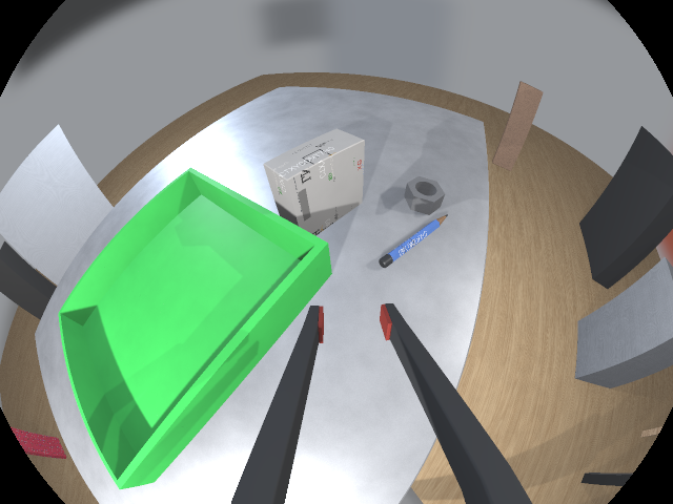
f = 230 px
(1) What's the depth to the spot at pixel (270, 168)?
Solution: 0.167 m
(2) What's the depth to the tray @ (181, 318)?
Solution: 0.176 m
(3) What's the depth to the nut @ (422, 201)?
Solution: 0.226 m
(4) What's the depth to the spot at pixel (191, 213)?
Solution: 0.256 m
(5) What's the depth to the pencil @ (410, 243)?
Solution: 0.206 m
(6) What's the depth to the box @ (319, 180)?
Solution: 0.179 m
